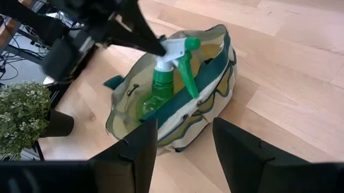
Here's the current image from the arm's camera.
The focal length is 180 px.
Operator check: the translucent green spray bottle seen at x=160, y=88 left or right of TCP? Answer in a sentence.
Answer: To grasp the translucent green spray bottle seen at x=160, y=88, the jaws have to slide left.
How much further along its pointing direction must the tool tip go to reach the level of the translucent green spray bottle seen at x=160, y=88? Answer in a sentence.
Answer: Along where the gripper points, the separation between its tips and the translucent green spray bottle seen at x=160, y=88 is 4.6 in.
